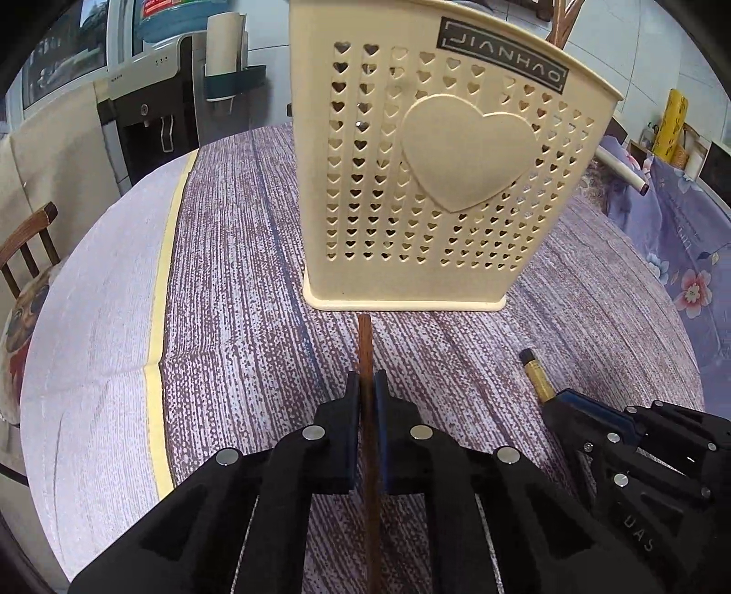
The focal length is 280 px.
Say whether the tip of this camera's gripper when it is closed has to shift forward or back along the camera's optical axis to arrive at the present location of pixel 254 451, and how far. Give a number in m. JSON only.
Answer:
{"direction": "back", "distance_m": 0.027}

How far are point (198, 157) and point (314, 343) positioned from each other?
33.6 centimetres

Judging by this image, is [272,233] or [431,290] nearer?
[431,290]

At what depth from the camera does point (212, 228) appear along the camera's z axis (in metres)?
0.196

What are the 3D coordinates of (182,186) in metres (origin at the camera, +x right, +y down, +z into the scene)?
(-0.201, -0.132, 0.237)

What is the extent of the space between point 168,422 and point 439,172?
164 millimetres

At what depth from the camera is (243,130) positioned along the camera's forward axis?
0.660 meters

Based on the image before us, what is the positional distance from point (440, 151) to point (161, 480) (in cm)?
18.2

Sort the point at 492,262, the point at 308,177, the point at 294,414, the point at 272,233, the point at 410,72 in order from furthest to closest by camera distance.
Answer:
1. the point at 272,233
2. the point at 492,262
3. the point at 294,414
4. the point at 308,177
5. the point at 410,72

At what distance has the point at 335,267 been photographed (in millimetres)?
137

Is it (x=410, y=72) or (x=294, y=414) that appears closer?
(x=410, y=72)

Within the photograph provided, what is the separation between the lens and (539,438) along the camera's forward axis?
0.381 feet

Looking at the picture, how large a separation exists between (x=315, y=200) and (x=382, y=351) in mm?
81

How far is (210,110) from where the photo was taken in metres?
0.476

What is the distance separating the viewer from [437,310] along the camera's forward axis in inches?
6.40

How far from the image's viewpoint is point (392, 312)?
16.0 cm

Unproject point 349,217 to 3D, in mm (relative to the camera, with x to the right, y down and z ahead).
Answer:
(-7, -38, 115)

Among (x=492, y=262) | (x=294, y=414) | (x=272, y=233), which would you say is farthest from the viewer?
(x=272, y=233)

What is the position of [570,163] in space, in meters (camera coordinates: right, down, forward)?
(0.090, -0.063, 0.087)

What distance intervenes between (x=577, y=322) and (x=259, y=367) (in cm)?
22.0

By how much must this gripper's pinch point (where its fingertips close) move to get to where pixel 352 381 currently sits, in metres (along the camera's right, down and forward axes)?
(-0.006, -0.005, -0.021)

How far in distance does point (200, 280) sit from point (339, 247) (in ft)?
0.341

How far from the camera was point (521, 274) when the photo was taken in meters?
0.196

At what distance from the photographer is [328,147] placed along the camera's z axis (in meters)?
0.086

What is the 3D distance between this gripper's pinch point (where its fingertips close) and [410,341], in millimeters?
34

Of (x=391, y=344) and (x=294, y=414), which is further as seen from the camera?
(x=391, y=344)

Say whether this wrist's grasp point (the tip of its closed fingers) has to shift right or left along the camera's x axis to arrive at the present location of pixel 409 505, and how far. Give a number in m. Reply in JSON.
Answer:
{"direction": "right", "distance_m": 0.018}
